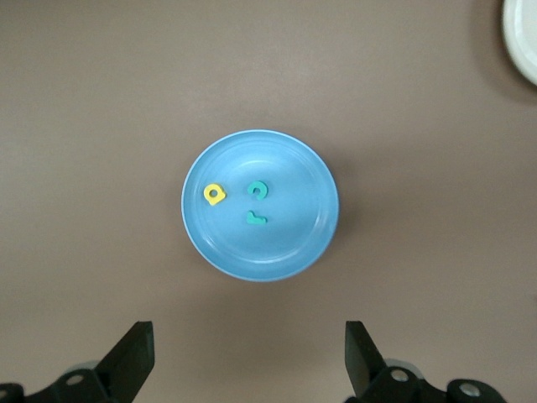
### how far to the blue plate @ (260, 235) from the fingertips
Report lengths in centimeters.
27.2 centimetres.

